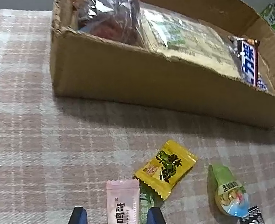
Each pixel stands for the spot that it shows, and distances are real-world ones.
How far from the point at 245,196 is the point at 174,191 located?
0.06 m

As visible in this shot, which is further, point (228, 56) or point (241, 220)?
point (228, 56)

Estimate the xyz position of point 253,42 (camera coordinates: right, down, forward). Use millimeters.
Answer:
(128, -82, 215)

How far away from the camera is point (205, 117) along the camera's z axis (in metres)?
0.20

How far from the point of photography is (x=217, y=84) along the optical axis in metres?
0.15

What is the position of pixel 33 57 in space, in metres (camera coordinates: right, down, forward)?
(-0.085, -0.049, 0.168)

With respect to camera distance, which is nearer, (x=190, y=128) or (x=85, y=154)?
(x=85, y=154)

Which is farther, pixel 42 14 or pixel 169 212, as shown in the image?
pixel 42 14

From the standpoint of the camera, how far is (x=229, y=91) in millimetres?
155

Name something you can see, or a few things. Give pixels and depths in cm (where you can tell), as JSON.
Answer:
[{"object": "yellow candy packet", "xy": [165, 168], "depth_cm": 14.9}, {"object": "pink candy wrapper", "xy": [122, 222], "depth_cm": 12.2}, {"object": "green wrapper", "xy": [145, 205]}]

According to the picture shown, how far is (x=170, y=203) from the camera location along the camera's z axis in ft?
0.48

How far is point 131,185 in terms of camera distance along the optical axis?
0.14 meters

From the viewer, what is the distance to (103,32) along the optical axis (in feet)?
0.42

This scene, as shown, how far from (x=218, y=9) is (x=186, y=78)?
19.8 centimetres

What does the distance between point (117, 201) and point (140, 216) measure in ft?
0.06

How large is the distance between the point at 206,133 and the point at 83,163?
4.41 inches

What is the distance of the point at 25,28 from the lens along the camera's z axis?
18.2 cm

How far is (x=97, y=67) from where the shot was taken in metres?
0.13
